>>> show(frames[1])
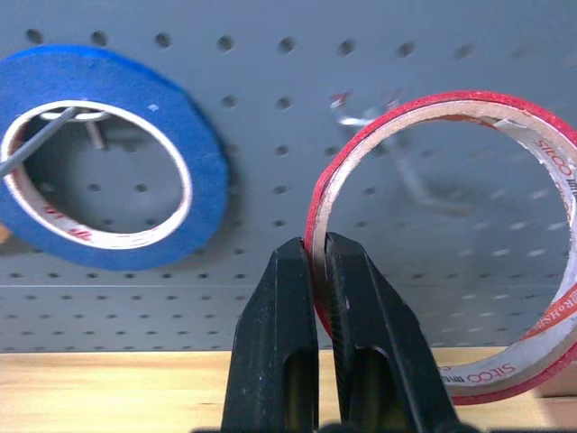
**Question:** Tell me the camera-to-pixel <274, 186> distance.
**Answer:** 18.0 centimetres.

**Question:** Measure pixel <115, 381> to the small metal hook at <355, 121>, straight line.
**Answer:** 25.0 centimetres.

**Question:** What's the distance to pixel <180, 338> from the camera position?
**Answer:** 27.0 centimetres.

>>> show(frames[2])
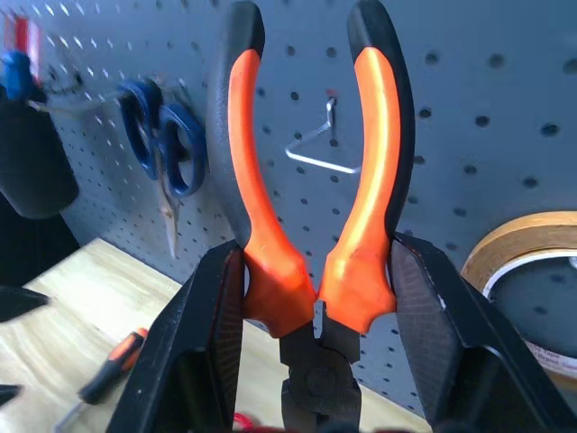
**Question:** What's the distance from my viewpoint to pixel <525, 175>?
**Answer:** 16.1 centimetres.

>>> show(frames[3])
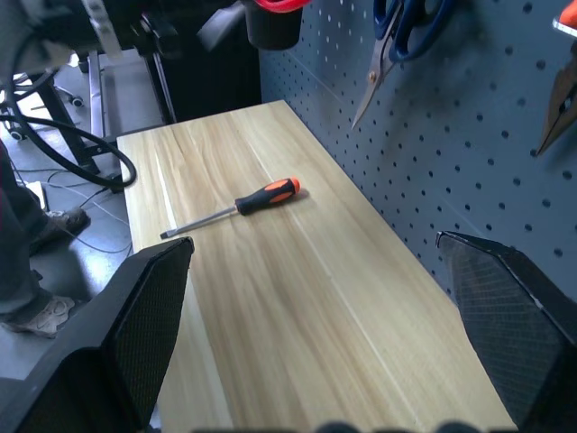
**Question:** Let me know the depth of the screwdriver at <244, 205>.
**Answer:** 44.3 centimetres.

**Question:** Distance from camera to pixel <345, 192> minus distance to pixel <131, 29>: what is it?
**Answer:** 22.8 centimetres.

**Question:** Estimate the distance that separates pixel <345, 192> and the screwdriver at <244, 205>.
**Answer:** 13.3 centimetres.

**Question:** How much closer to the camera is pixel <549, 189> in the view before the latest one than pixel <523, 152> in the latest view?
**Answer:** 8.0 centimetres.

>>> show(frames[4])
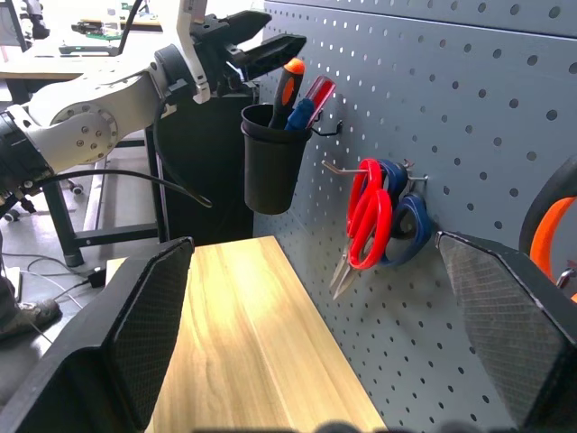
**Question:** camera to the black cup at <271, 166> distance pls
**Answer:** 40.3 centimetres.

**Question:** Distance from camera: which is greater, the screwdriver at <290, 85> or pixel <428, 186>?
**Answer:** The screwdriver at <290, 85>.

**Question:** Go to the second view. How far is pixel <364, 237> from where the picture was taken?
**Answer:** 9.0 centimetres.

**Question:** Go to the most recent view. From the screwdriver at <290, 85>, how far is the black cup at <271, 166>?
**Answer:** 9.0 centimetres.

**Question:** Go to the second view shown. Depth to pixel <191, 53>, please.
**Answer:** 24.0 centimetres.

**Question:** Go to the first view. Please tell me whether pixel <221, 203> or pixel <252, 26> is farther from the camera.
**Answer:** Pixel <221, 203>.

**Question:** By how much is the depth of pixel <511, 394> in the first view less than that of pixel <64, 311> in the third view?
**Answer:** 96.9 centimetres.

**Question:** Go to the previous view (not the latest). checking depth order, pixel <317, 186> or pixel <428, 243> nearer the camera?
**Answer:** Pixel <428, 243>.

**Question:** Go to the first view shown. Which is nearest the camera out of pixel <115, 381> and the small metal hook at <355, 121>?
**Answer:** The small metal hook at <355, 121>.

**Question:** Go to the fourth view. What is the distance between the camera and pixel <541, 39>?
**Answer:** 18.4 centimetres.

